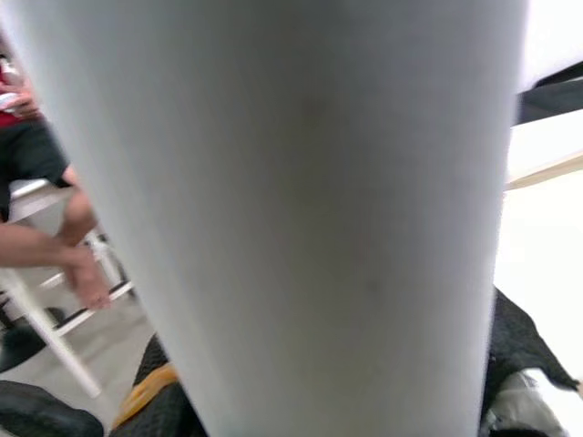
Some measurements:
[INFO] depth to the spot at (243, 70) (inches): 1.6
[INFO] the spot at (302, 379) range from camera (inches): 2.3
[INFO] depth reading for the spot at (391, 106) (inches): 1.7
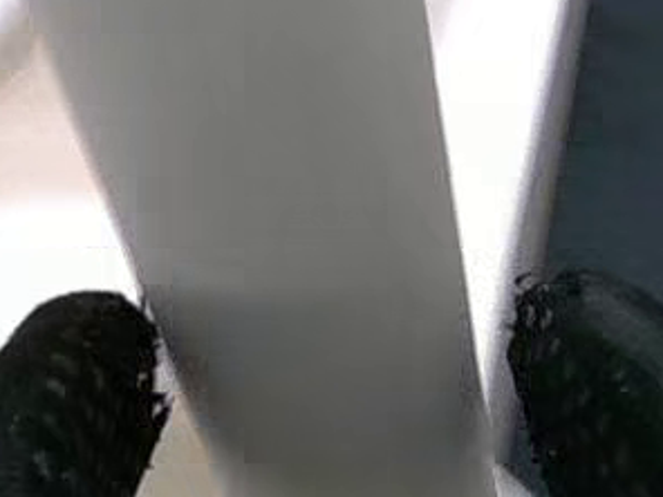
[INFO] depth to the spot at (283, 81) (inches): 2.9
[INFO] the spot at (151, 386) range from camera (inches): 3.5
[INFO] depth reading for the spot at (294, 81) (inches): 3.0
